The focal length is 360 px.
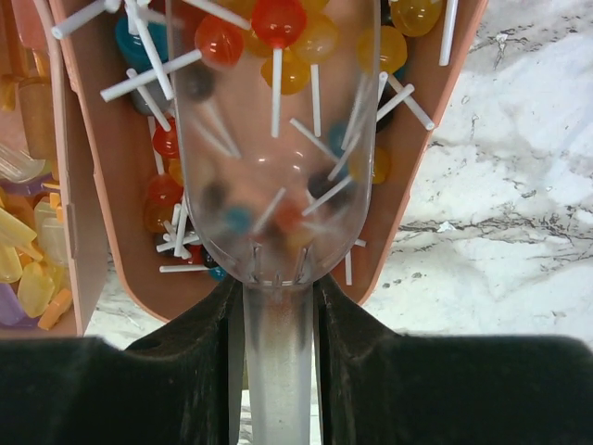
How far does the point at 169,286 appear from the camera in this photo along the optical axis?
0.164 metres

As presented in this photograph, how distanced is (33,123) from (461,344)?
0.131 metres

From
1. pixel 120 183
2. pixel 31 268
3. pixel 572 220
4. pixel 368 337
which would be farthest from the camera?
pixel 572 220

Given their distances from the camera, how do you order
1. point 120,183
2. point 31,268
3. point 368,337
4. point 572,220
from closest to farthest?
1. point 368,337
2. point 120,183
3. point 31,268
4. point 572,220

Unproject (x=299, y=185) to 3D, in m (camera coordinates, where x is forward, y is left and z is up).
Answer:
(0.127, 0.000, 0.014)

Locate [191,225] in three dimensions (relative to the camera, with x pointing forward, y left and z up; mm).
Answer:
(152, 45, 0)

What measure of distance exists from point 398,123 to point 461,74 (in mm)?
40

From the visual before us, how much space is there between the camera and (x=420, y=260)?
208 mm

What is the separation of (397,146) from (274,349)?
0.270 ft

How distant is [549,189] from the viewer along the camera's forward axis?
0.181 meters

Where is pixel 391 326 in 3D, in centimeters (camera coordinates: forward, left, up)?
(24.9, -6.3, -7.0)

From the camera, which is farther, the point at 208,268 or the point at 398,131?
the point at 208,268

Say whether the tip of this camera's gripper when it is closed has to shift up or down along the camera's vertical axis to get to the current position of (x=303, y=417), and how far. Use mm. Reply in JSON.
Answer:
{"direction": "down", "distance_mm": 49}

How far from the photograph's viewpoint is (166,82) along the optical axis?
102 millimetres

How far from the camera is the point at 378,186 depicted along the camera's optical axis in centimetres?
14.2

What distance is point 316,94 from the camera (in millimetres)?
122

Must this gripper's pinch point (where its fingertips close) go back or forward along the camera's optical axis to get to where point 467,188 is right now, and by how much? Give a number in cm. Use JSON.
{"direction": "forward", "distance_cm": 2.8}

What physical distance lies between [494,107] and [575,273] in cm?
14.4

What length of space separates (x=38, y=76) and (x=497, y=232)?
0.695 ft

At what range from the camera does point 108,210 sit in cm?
11.7

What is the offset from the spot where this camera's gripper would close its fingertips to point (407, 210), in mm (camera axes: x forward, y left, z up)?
(34, -60, 27)

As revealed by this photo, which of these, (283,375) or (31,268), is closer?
(283,375)

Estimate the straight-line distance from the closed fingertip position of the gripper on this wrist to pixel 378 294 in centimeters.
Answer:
9.6

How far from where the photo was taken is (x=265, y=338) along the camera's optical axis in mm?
123

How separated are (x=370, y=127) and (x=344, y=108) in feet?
0.037

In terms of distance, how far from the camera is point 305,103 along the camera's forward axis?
0.124 metres

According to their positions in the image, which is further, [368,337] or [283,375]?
[283,375]
